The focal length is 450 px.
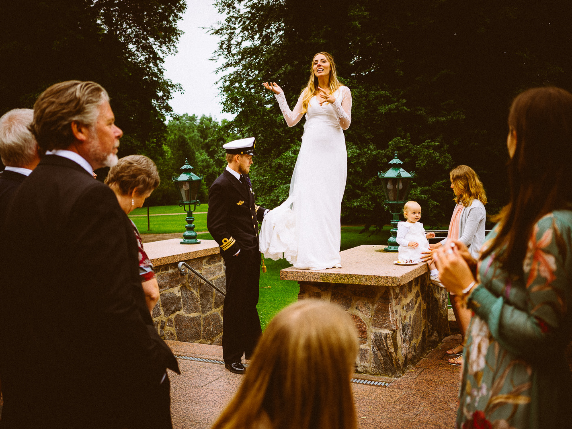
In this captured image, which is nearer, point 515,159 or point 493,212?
point 515,159

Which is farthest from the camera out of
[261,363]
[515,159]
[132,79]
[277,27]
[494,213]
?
[132,79]

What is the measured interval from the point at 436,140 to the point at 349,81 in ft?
8.37

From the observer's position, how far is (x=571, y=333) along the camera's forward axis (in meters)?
1.50

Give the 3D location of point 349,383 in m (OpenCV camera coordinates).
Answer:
(0.16, 0.42, 1.10)

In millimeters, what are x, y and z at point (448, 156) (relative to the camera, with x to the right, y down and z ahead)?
(3789, -1356, 10413)

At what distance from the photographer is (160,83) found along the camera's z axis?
18090 millimetres

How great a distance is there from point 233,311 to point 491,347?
3.21 m

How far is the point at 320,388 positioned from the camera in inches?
41.9

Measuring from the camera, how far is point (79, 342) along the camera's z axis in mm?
1614

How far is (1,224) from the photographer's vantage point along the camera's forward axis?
2.28 metres

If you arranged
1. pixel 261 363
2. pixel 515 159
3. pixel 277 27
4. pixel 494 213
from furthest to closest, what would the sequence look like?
1. pixel 277 27
2. pixel 494 213
3. pixel 515 159
4. pixel 261 363

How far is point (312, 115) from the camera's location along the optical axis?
14.5ft

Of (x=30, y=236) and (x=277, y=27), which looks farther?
(x=277, y=27)

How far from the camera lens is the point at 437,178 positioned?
10.8 metres

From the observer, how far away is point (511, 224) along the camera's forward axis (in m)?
1.54

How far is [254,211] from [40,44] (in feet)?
39.7

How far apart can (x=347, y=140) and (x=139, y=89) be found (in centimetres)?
917

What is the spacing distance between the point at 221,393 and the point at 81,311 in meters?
2.41

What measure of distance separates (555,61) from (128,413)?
12466 mm

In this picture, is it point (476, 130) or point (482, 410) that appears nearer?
point (482, 410)

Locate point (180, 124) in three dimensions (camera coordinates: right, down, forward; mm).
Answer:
(-15914, -13618, 67474)

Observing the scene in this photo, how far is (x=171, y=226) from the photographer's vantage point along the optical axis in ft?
83.7
